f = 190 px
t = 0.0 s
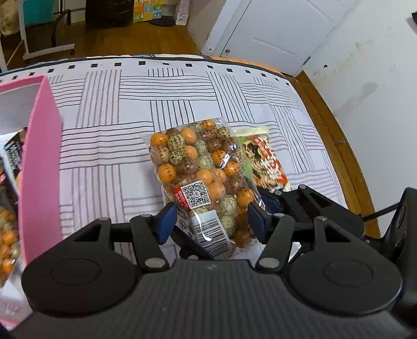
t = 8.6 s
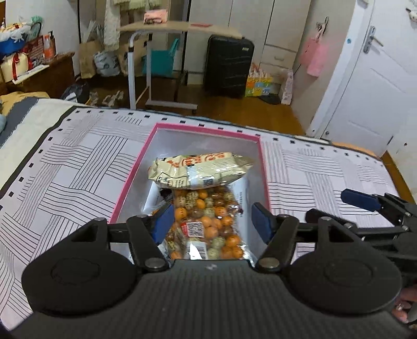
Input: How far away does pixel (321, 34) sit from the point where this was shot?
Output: ~108.4 centimeters
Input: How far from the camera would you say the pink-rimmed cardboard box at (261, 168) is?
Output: ~32.4 centimeters
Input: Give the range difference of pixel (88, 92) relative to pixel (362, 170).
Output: ~45.0 centimeters
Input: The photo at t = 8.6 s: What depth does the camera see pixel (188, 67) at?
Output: ~159.1 centimeters
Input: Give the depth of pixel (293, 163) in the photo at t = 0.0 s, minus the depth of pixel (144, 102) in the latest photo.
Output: -84.8 centimeters
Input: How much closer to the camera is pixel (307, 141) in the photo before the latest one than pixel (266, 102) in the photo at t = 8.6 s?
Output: 125.5 centimeters
